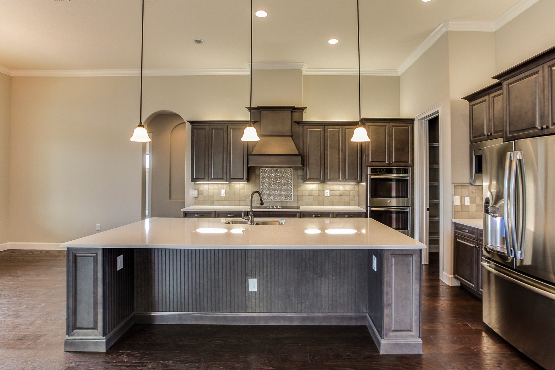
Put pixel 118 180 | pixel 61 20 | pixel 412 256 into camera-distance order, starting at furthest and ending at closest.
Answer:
pixel 118 180
pixel 61 20
pixel 412 256

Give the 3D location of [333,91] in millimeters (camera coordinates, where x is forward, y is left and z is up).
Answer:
(5547, -1040, 1746)

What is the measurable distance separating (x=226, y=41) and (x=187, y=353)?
402 centimetres

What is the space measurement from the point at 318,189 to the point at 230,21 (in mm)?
3053

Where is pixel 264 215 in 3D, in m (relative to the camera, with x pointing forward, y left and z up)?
(4.85, 0.21, -0.50)

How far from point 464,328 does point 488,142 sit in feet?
6.69

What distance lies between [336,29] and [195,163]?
3.06 metres

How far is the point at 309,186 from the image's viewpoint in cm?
547

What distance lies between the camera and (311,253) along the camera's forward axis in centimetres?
269

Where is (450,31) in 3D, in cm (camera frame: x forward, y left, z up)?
(386, -225, 199)

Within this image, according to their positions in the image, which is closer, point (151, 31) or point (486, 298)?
point (486, 298)

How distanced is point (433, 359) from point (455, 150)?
104 inches

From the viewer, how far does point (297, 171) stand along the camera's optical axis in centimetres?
547

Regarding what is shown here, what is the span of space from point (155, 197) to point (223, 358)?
540cm

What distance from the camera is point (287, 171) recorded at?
17.9ft

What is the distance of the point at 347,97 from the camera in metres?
5.54

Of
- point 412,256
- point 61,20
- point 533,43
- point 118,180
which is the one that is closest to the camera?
point 412,256

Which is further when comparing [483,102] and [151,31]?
[151,31]

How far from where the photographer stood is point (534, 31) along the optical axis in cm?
323

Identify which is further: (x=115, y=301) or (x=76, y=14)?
(x=76, y=14)

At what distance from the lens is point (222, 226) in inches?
116

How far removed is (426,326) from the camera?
272cm

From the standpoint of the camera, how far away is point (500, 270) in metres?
2.46
